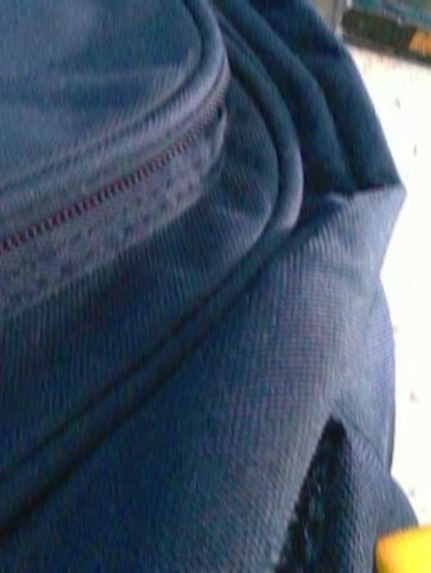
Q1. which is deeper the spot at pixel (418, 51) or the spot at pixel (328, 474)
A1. the spot at pixel (418, 51)

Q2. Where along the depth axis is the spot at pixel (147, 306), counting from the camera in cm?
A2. roughly 9.9 cm

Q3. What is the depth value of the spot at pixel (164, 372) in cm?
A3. roughly 9.4 cm

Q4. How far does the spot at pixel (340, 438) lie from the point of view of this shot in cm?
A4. roughly 10.1 cm

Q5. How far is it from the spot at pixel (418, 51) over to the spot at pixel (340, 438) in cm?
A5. roughly 16.9 cm

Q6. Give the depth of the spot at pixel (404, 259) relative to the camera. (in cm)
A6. roughly 18.1 cm

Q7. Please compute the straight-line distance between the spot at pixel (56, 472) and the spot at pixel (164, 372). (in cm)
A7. roughly 2.0 cm

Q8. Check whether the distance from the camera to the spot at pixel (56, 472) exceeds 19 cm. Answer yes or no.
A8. no

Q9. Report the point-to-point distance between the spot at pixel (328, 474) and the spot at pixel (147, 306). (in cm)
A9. roughly 3.6 cm

